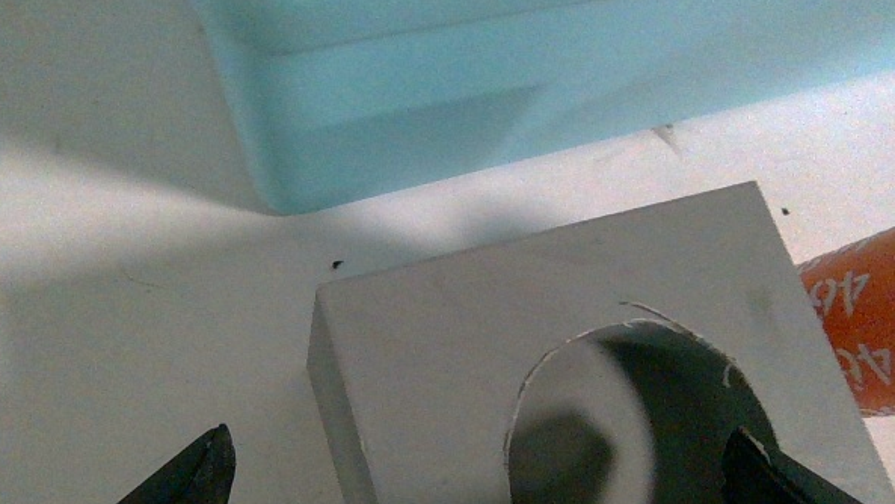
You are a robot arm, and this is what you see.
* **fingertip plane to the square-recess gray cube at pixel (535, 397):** 0.5 cm
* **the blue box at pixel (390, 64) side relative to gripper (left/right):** left
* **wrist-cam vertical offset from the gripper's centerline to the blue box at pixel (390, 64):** 5.2 cm up
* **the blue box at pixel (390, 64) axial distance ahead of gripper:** 4.6 cm
